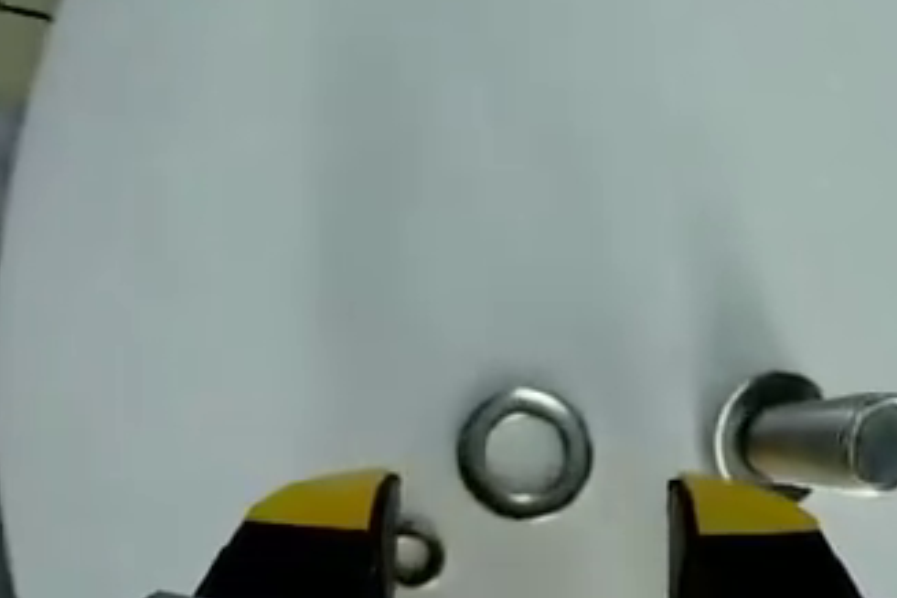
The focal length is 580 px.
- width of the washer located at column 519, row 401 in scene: 3.5 centimetres
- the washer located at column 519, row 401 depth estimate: 15.0 centimetres
